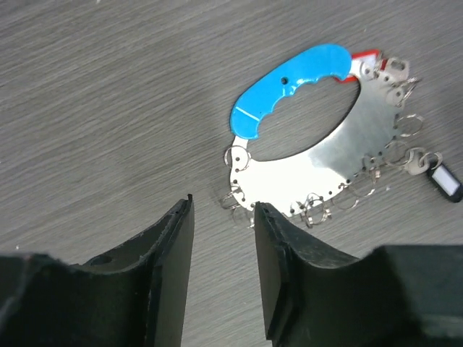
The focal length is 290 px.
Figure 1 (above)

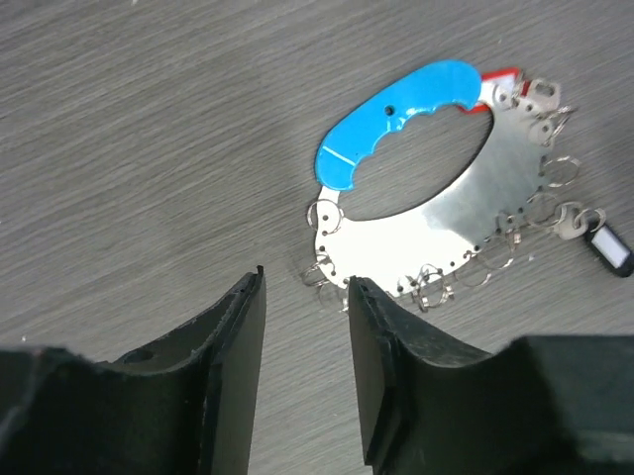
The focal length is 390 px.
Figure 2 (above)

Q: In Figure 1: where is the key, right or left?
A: right
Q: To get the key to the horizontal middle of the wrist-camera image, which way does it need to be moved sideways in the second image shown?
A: left
